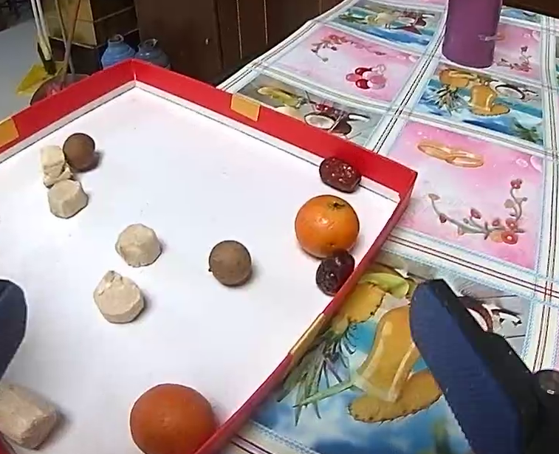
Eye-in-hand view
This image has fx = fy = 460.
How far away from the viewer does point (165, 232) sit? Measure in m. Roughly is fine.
about 0.26 m
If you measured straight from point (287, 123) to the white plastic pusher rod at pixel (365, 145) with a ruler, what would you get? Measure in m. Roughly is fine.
not visible
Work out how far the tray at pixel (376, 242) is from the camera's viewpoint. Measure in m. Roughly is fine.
about 0.23 m
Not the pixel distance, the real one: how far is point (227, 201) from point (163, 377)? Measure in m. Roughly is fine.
about 0.12 m
